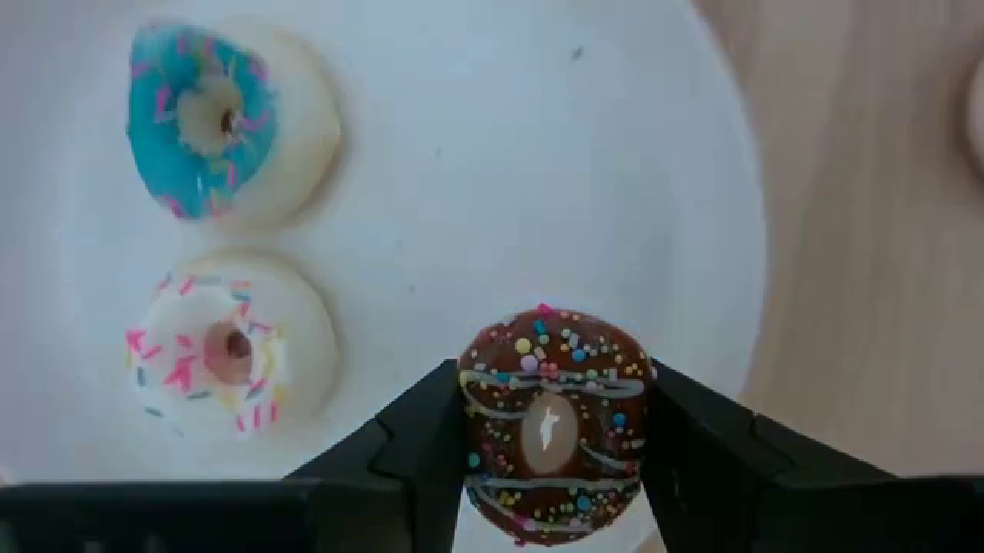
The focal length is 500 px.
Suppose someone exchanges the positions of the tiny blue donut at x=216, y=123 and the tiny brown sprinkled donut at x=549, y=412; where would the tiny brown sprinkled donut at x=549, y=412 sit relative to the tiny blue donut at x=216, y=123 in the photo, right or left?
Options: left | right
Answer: left
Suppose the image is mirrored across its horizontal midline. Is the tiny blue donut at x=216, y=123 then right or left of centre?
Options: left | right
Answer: left
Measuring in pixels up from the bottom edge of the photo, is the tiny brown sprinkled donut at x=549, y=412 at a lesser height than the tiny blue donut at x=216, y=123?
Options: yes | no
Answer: yes
